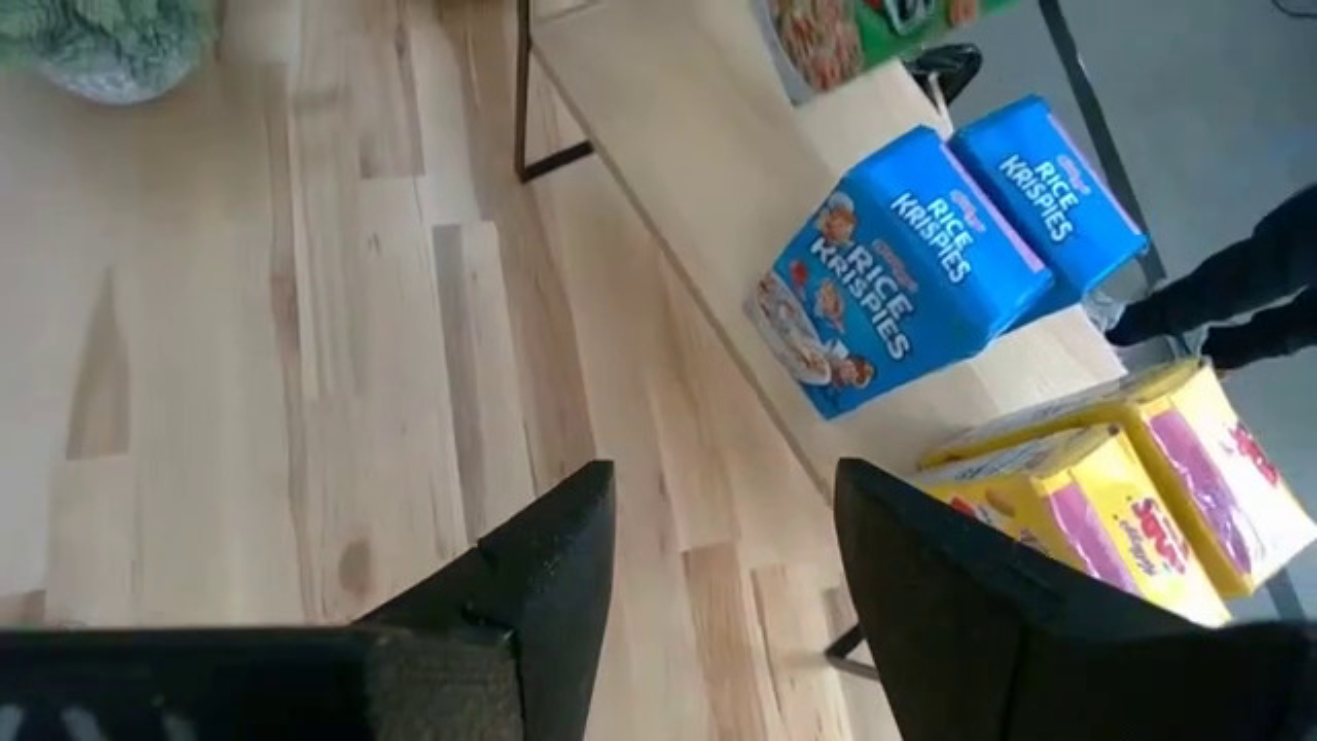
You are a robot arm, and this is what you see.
Question: Does the blue carton at pixel column 908, row 276 measure less than 5 inches from side to side?
Answer: Yes.

